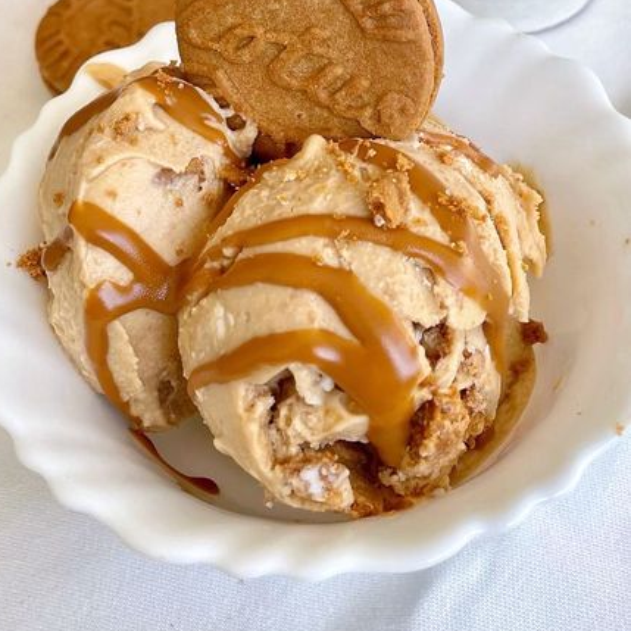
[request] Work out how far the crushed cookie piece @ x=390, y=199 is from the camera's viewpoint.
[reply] That's 23.4cm.
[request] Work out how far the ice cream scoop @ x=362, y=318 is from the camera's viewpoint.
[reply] That's 22.7cm.
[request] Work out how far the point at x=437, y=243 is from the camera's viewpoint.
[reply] That's 23.4cm.
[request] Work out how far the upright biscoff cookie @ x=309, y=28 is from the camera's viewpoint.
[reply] That's 25.3cm.
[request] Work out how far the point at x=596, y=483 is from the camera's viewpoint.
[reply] That's 25.8cm.
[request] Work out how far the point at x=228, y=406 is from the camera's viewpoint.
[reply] That's 23.3cm.
